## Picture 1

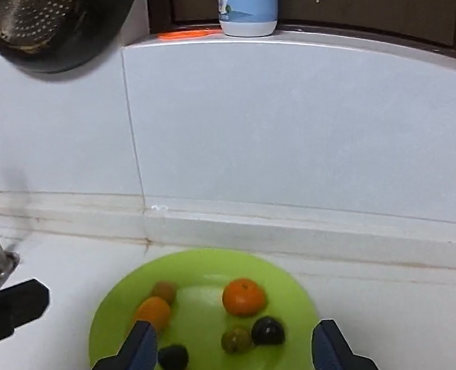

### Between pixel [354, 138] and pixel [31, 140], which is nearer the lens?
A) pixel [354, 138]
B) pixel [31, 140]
A

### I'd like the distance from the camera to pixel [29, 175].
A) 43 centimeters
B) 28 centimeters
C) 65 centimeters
A

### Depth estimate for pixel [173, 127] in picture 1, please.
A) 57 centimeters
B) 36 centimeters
B

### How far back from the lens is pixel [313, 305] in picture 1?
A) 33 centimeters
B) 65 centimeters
A

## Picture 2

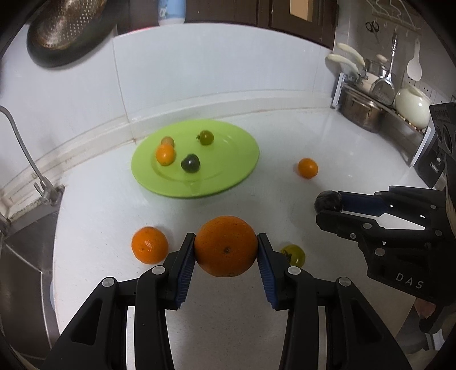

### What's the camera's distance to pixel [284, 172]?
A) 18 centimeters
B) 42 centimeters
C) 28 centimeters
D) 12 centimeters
C

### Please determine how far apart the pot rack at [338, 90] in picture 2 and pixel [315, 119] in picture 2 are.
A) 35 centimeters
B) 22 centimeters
B

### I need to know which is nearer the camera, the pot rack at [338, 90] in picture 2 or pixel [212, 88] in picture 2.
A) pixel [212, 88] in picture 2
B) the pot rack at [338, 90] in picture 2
A

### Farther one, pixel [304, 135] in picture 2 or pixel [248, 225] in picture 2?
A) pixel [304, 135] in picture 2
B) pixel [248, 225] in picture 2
A

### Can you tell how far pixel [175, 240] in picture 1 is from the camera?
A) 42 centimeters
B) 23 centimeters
A

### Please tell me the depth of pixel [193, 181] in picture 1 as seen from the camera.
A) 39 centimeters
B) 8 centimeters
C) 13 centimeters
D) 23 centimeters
A

